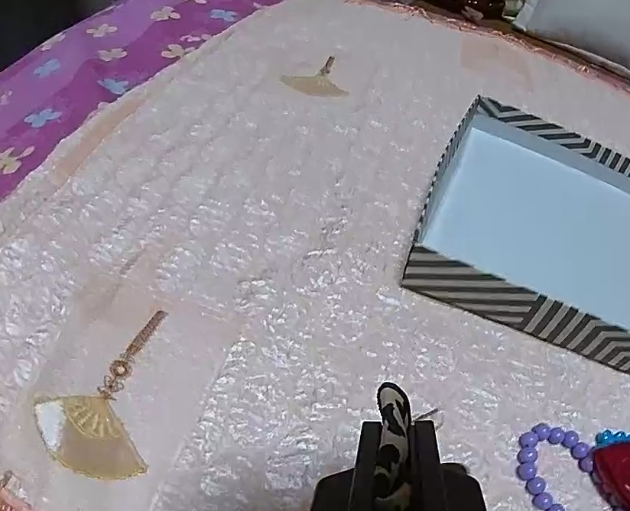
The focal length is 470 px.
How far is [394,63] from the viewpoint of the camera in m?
0.514

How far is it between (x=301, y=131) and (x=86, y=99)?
0.235m

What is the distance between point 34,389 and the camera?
219 millimetres

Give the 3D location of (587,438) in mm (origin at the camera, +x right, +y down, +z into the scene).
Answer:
(150, 101, 215)

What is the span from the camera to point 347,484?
0.090 metres

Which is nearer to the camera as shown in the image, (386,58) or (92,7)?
(386,58)

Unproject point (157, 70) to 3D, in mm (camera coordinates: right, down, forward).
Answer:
(-180, -206, 474)

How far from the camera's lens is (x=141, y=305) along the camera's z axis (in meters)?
0.262

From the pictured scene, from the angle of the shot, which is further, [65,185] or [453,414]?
[65,185]

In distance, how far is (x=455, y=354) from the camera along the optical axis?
0.826 feet

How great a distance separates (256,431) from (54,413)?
11.1 centimetres

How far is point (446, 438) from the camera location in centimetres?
21.7

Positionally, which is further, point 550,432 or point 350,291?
point 350,291

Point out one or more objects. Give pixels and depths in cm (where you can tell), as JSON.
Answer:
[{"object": "striped tray", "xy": [599, 337], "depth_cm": 23.4}, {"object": "patterned band", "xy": [392, 452]}]

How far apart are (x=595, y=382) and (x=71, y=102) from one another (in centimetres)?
52.5

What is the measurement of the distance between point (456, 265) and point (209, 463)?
6.51 inches

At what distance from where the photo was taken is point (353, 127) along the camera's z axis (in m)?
0.404

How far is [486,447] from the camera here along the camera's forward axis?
213mm
